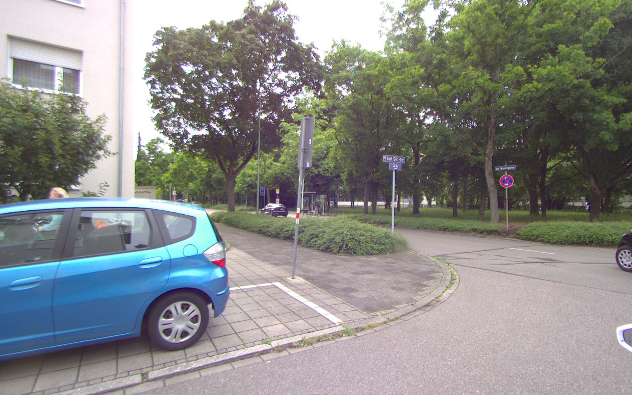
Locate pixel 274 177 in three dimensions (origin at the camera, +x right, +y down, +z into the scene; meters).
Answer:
(-6.06, -2.88, 44.36)

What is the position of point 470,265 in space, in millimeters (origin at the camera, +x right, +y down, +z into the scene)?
(3758, 1546, 7984)

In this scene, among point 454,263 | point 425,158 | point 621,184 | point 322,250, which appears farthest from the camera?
point 621,184

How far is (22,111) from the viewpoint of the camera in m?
6.56

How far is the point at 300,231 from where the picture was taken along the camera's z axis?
11.2 metres

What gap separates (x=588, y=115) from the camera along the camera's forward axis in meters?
15.2

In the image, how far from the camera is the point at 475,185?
23592 mm

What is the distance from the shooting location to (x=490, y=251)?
10.3m

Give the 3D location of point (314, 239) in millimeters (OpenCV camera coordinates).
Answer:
(-133, 1221, 10388)

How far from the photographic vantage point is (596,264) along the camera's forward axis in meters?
8.14

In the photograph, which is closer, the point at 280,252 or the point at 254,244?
the point at 280,252

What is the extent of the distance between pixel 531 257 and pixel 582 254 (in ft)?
6.23

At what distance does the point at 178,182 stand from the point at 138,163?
3557cm

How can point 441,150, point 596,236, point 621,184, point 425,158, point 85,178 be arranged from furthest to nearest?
point 621,184 → point 425,158 → point 441,150 → point 596,236 → point 85,178

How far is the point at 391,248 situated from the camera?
33.7 feet

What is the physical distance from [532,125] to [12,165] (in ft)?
77.7

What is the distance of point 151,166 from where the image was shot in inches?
3111

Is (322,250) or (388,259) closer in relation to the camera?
(388,259)

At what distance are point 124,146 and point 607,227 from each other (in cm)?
1815

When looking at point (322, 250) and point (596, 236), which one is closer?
point (322, 250)

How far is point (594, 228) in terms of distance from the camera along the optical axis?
42.0 ft

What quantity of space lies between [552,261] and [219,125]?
24496 millimetres

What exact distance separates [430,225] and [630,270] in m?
11.7
